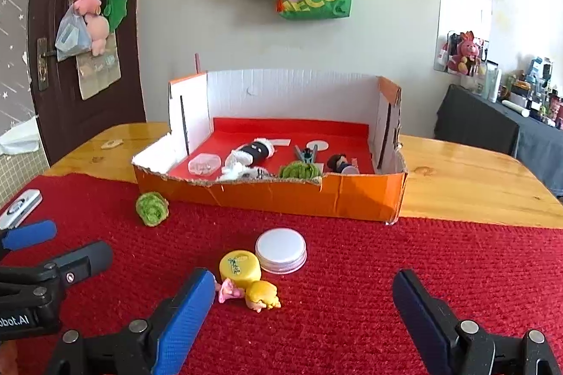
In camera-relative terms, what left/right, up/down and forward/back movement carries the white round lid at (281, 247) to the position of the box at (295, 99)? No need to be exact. Right 0.01 metres, up 0.19 metres, forward 0.19 metres
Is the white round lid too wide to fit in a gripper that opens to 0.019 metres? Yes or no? Yes
